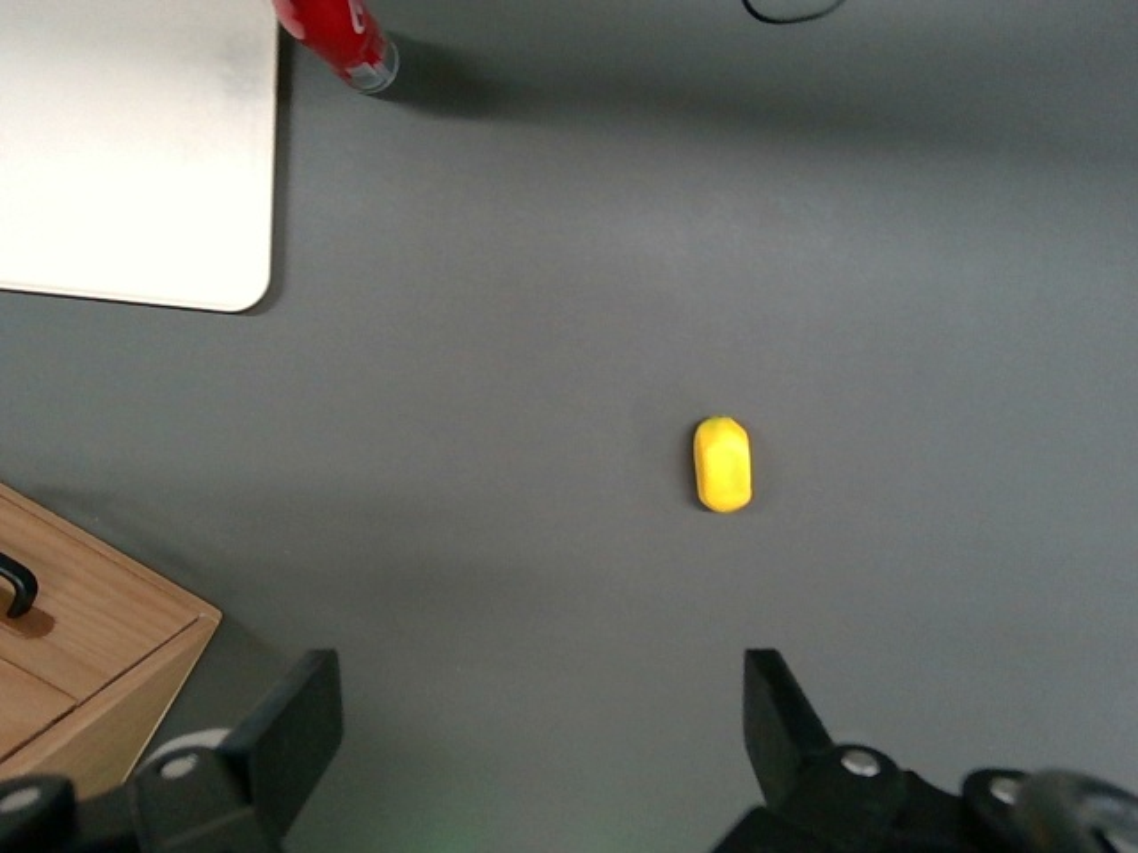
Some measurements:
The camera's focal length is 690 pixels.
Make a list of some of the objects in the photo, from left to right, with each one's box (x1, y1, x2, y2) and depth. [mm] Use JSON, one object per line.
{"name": "wooden drawer box", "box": [0, 485, 220, 796], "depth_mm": 485}
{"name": "white rectangular board", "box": [0, 0, 277, 311], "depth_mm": 561}
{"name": "red soda can", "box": [272, 0, 398, 94], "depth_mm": 461}
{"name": "yellow block", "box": [693, 416, 752, 512], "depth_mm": 555}

